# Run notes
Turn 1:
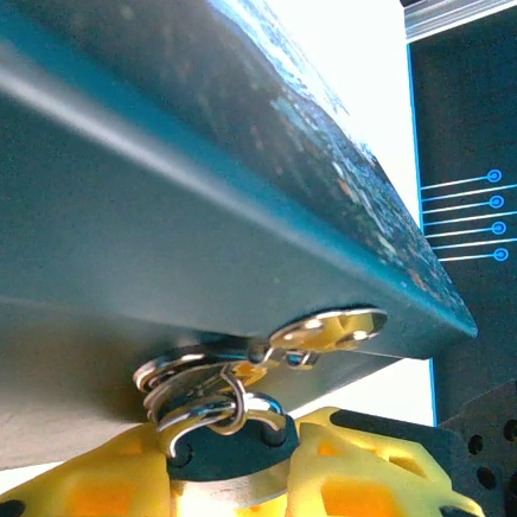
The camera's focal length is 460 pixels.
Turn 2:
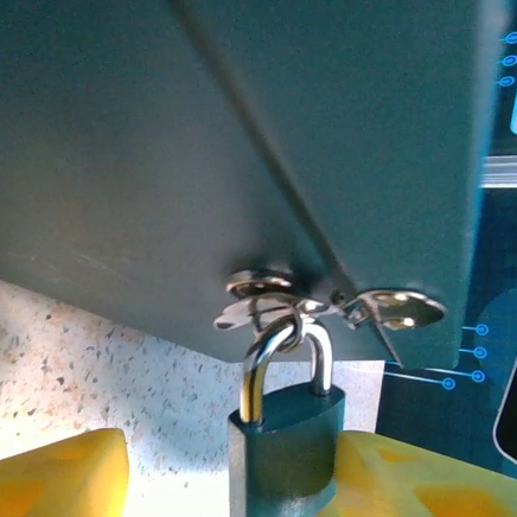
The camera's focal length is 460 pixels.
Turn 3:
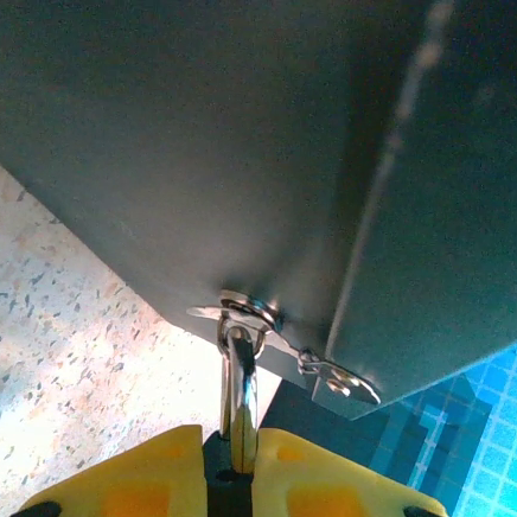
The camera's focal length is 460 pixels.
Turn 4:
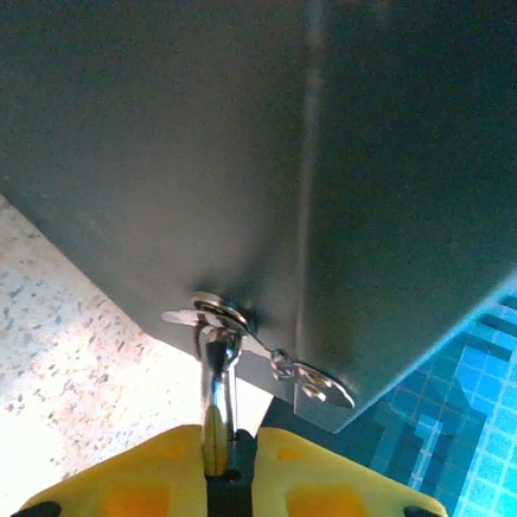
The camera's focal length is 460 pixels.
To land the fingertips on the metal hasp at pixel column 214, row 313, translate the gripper 0.3cm left, 3.1cm up and 0.3cm forward.
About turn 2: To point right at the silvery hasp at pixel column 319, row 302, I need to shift 1.6cm right and 3.2cm up.
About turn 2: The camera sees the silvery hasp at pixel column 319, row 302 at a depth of 8.2cm.
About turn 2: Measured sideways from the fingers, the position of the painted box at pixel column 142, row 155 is 0.9cm left.
